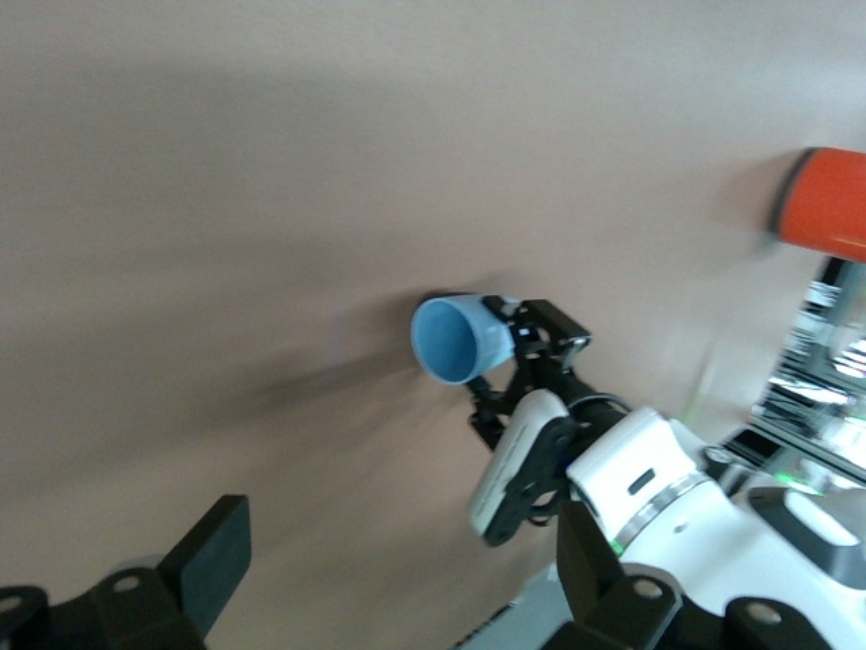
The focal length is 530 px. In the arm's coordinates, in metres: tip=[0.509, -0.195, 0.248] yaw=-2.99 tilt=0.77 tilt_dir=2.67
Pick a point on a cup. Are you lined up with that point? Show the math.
Cup: pixel (458, 339)
Where the gripper would land if lowered straight down: (178, 281)
Offset right in the picture ≈ 0.215 m
Offset up in the picture ≈ -0.111 m
Picture right, in the arm's axes = (cos(yaw), sin(yaw)) = (cos(-2.99), sin(-2.99)) = (-0.989, -0.151)
Picture up, in the arm's axes = (-sin(yaw), cos(yaw)) = (0.151, -0.989)
Move = offset right × picture right + offset up × picture up = 0.215 × (-0.989, -0.151) + (-0.111) × (0.151, -0.989) = (-0.229, 0.077) m
Goal = tip + move = (0.509, -0.195) + (-0.229, 0.077) = (0.280, -0.118) m
Length of the move = √((-0.229)² + 0.077²) = 0.242 m
Lined up (within 0.02 m)? 0.242 ≥ 0.02, so no
